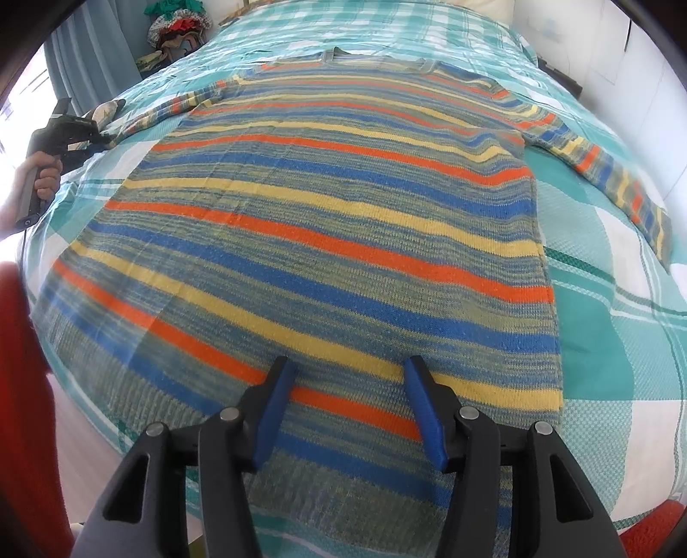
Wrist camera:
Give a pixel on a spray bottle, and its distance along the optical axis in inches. The camera can't see the spray bottle from here.
Where in the image can you see a striped sweater? (343, 214)
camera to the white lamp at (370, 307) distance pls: The camera can't see the white lamp from here.
Report the depth value at the spot at pixel (218, 162). It's about 6.5 inches away.
